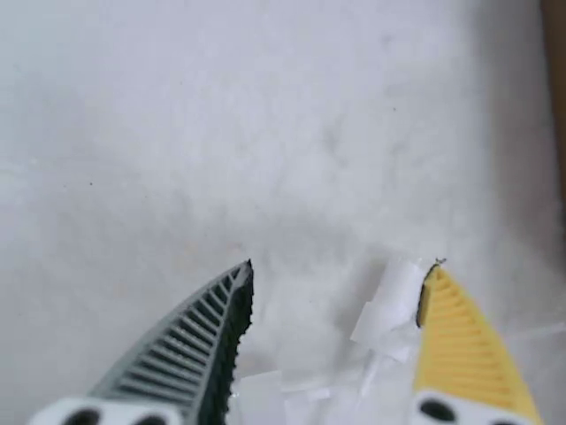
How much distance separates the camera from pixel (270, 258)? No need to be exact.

18cm, roughly.

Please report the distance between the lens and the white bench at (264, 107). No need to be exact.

It's 20cm away.

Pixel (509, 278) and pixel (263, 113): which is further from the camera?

Pixel (263, 113) is the more distant one.

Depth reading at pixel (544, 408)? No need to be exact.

Around 16cm.

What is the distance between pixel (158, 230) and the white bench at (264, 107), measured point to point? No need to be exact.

I'd say 8cm.

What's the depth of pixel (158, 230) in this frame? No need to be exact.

It's about 19cm away.

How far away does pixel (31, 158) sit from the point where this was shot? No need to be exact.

I'd say 21cm.

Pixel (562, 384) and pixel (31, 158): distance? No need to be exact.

About 27cm.

